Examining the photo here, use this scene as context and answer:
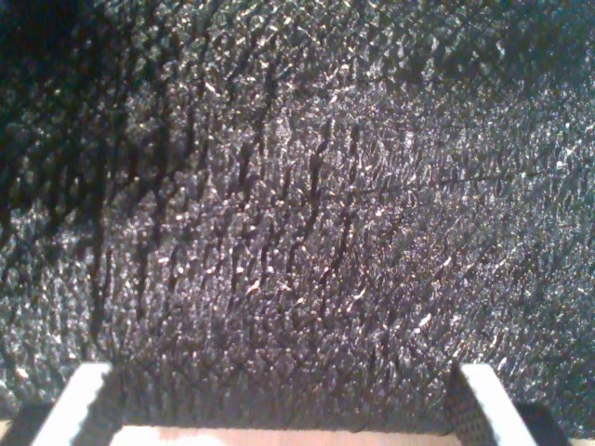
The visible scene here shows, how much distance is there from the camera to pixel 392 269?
23.6 cm

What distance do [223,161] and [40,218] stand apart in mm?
78

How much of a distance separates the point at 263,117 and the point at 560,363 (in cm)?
16.3

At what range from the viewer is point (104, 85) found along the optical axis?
0.250 meters

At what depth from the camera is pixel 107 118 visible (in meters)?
0.246

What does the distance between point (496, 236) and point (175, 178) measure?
140mm

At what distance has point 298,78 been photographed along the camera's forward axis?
261 millimetres

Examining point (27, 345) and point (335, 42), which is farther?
point (335, 42)

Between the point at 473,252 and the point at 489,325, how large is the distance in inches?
1.22

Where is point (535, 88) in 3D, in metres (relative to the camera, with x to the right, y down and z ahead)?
(0.113, -0.066, 0.273)

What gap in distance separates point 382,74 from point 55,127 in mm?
147

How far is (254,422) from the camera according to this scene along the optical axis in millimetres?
224

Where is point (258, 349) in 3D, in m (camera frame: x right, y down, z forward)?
(-0.016, 0.049, 0.225)

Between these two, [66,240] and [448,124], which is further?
[448,124]

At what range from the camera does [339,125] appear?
0.837 ft

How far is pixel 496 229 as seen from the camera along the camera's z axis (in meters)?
0.247

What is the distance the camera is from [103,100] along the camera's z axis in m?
0.248

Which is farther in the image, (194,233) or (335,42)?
(335,42)

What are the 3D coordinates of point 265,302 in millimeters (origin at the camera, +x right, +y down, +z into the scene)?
(-13, 30, 228)

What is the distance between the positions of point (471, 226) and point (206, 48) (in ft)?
0.471

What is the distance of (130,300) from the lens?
0.742 ft
